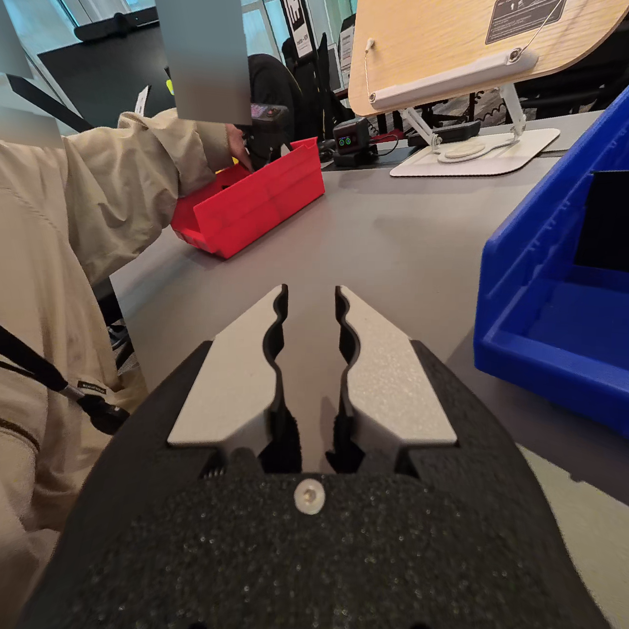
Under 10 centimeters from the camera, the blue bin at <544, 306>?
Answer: No.
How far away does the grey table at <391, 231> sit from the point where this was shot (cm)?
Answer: I'd estimate 36 centimeters.
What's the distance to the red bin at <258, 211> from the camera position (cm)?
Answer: 49 centimeters, roughly.
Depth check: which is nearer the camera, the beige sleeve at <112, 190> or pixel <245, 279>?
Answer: It's pixel <245, 279>.
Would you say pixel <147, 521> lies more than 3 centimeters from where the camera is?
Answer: Yes.
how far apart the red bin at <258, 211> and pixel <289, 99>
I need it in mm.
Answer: It's about 1025 millimeters.
